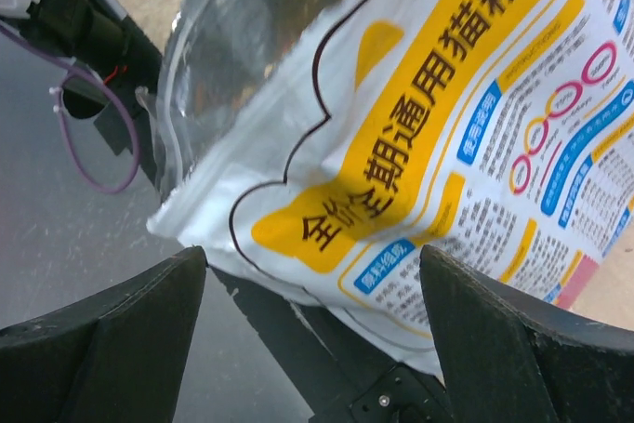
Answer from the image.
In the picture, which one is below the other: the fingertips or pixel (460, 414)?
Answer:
pixel (460, 414)
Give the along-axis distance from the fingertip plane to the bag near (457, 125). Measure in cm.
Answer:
about 4.8 cm
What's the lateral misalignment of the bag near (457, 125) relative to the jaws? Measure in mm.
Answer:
58 mm right
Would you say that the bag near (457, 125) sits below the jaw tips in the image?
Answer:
no
